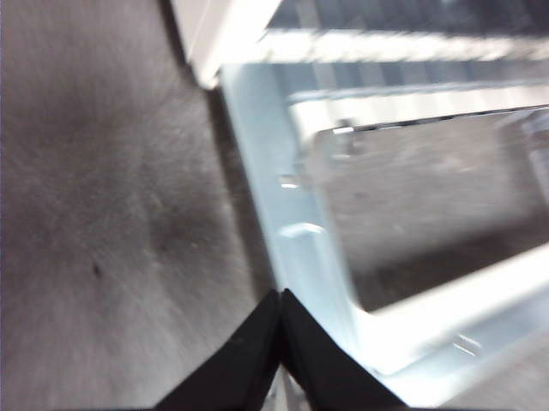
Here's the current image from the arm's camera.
### Say whether point (184, 318) is located less than 10 centimetres from the camera that shot this. True or false?
False

### Tell me the distance from the viewpoint to point (71, 14). Report lengths in centimetres. Digits only.
19.2

### In the actual world, point (173, 280) is how far from point (71, 14)? Report lengths in centimetres. Digits only.
14.0

